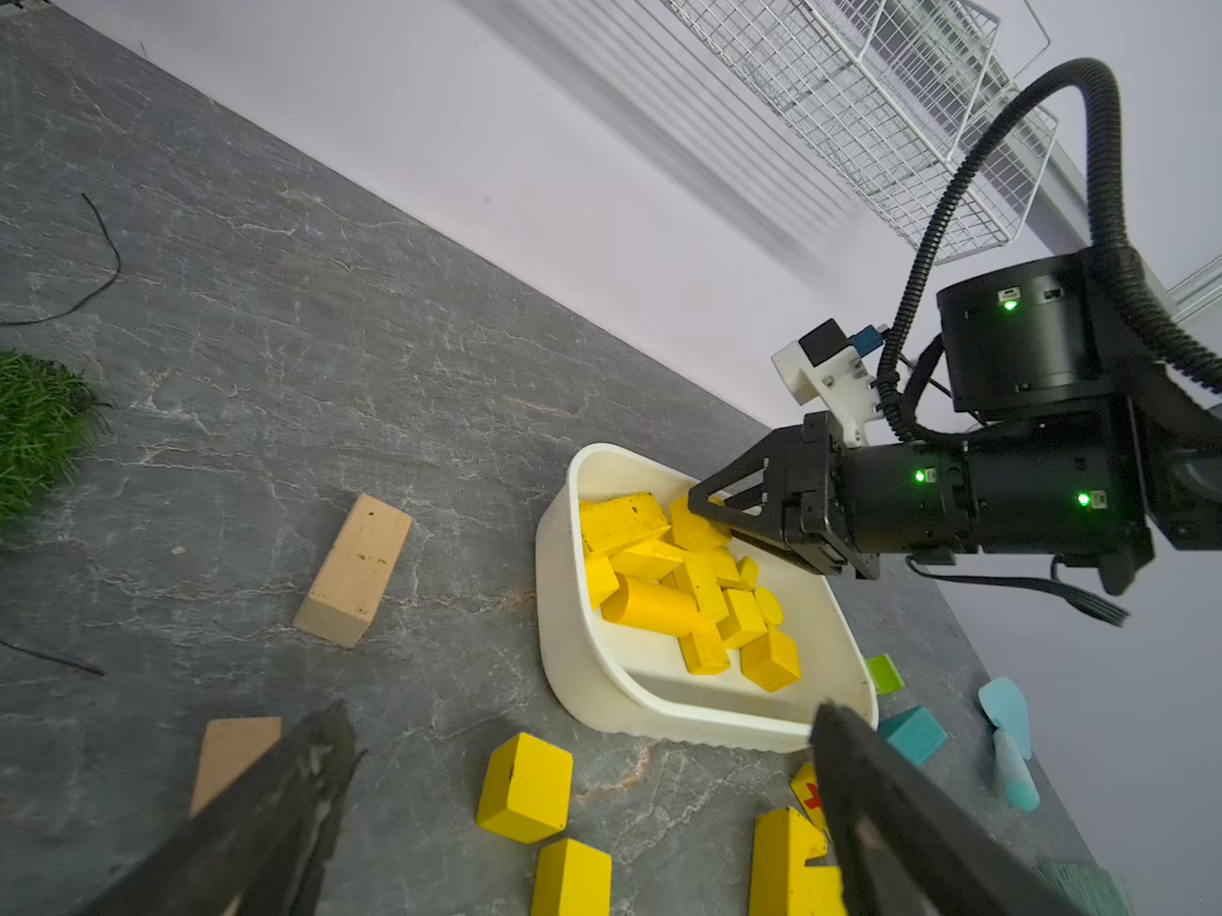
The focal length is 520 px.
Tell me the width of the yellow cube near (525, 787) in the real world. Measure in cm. 3.9
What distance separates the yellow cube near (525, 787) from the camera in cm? 22.5
